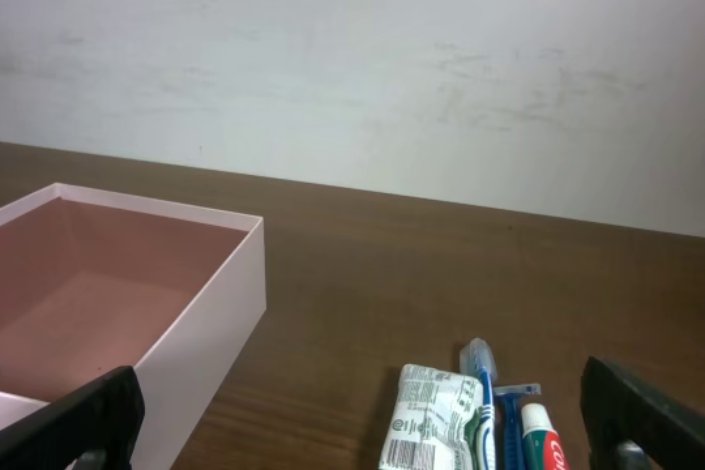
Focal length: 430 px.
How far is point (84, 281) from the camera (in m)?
0.394
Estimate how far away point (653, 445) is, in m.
0.066
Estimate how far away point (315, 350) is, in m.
0.340
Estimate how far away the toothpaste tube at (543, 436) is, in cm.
26.6
